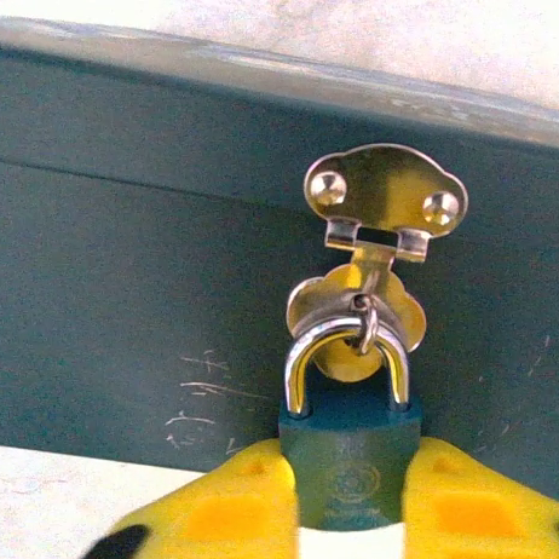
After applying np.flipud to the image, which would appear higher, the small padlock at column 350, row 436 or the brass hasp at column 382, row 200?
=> The small padlock
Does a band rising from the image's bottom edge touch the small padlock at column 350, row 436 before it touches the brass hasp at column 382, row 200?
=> Yes
